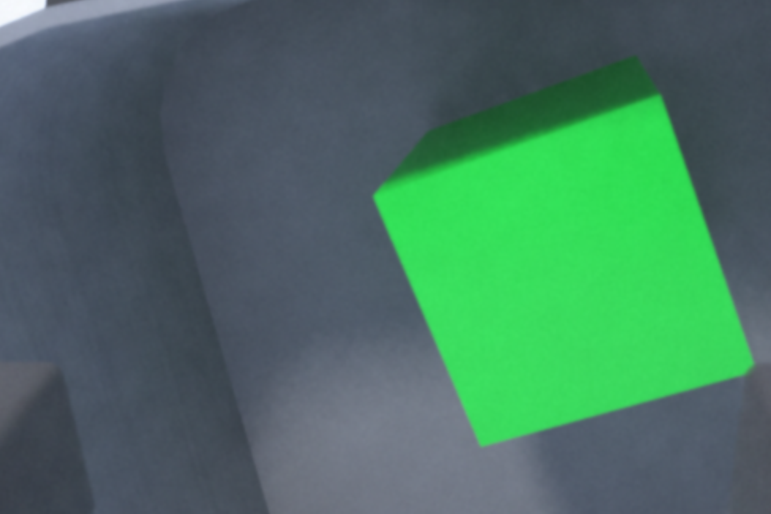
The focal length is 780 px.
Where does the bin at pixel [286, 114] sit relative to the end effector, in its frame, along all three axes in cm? 4.2 cm to the left, 0.1 cm up and 11.4 cm forward to reach the bin at pixel [286, 114].
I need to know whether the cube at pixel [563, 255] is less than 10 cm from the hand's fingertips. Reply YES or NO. YES
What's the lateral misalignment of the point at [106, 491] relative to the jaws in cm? 7.0 cm to the left, roughly.
